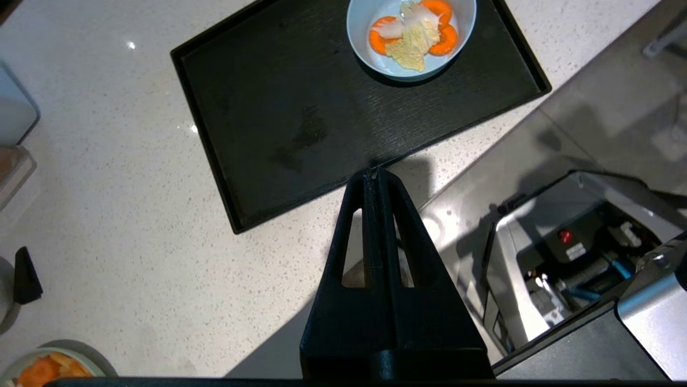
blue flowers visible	No
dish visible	Yes
